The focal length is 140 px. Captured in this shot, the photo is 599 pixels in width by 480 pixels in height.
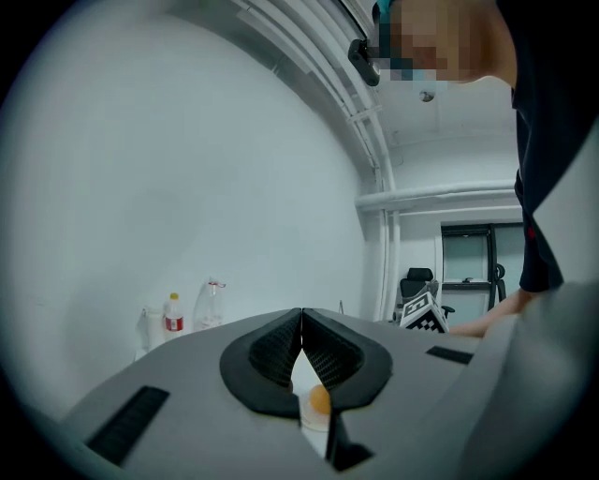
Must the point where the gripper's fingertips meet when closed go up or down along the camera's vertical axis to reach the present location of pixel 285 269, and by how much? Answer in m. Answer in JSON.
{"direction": "down", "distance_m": 0.140}

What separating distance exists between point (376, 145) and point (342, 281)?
1.988 metres

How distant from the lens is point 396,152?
6.064ft

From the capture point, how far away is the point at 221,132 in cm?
55.0

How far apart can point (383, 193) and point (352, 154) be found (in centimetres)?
88.9

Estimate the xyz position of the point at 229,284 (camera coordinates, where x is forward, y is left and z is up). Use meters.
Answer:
(0.584, 0.321, -0.209)

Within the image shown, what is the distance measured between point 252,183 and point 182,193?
0.348 meters

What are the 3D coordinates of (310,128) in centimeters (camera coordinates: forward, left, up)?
(114.4, -9.2, 104.2)

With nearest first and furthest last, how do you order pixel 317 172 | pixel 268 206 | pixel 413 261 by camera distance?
pixel 268 206, pixel 317 172, pixel 413 261

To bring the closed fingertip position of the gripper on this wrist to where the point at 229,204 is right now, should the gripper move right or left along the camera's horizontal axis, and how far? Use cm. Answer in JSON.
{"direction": "left", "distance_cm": 33.5}

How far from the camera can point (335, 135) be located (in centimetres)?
158.7

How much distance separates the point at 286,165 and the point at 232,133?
40.2 cm

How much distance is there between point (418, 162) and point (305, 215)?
2104 mm

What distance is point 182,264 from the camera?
437mm

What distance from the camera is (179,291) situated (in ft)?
1.358

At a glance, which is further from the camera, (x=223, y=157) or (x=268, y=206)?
(x=268, y=206)

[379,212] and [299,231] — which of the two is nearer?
[299,231]

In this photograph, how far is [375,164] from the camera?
6.325 ft

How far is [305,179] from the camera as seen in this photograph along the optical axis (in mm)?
1047

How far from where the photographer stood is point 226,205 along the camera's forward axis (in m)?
0.590

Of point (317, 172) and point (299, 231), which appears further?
point (317, 172)

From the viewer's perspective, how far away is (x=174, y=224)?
419mm

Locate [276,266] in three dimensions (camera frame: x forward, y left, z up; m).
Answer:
(0.803, 0.139, -0.165)

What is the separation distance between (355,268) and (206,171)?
1831 millimetres

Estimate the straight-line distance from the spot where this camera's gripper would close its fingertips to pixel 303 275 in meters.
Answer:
0.899

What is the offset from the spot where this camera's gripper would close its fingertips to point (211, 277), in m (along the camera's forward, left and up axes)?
(0.412, 0.377, -0.112)

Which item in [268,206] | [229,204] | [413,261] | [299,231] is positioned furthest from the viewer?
[413,261]
